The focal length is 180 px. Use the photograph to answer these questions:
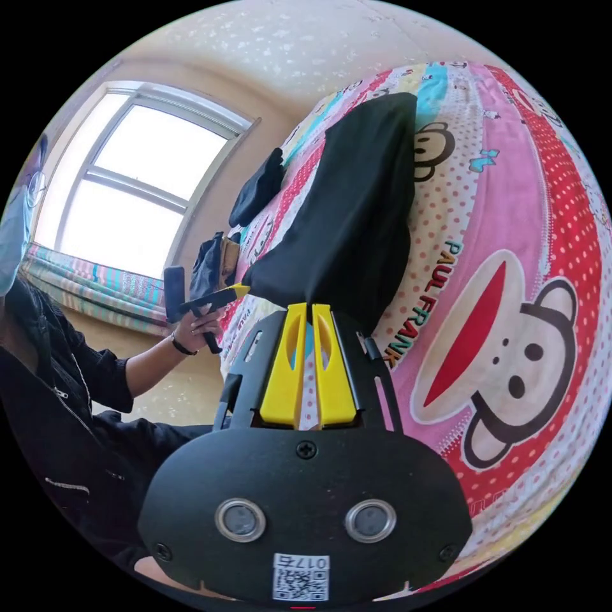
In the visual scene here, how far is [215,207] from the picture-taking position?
108.2 cm

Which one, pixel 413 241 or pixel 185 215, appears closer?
pixel 413 241

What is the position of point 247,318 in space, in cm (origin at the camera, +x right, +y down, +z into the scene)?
(-13.8, 1.5, 40.8)

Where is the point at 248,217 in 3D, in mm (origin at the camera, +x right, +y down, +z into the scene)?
(-230, -386, 648)

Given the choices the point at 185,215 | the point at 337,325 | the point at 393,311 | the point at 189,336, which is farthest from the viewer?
the point at 185,215

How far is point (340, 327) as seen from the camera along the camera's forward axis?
0.320ft

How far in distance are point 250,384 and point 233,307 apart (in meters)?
0.483

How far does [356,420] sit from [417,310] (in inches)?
5.88

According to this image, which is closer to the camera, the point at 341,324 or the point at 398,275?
the point at 341,324

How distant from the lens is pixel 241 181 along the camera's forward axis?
1063 millimetres

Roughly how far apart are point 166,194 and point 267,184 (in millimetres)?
1073

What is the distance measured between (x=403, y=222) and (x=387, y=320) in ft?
0.387

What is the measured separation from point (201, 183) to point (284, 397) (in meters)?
1.553

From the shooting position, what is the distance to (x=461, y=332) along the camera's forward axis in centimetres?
12.6

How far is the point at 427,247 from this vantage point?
16.7 cm

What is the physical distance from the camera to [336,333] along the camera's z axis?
96 millimetres

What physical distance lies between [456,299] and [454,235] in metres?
0.073

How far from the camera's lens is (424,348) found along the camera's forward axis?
15.0cm

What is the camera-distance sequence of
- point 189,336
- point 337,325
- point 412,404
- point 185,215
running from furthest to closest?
point 185,215
point 189,336
point 412,404
point 337,325

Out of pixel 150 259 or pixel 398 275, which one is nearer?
pixel 398 275

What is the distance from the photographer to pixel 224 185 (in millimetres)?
1030

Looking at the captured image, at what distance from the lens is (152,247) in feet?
3.441

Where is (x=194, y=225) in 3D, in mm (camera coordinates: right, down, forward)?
(-814, -636, 1078)
